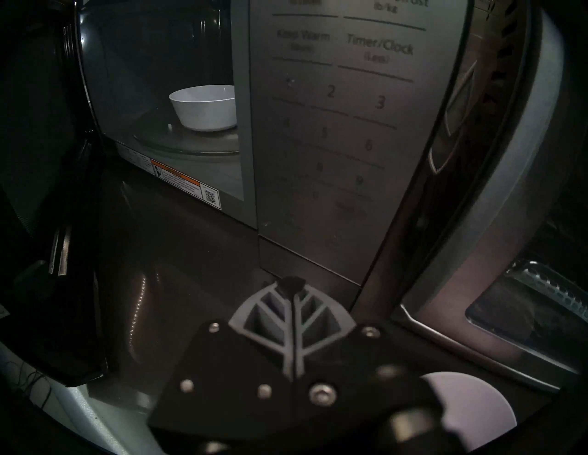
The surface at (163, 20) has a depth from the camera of 33.7cm.
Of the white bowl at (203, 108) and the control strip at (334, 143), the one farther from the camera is the white bowl.
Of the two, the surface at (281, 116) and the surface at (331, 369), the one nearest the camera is the surface at (331, 369).
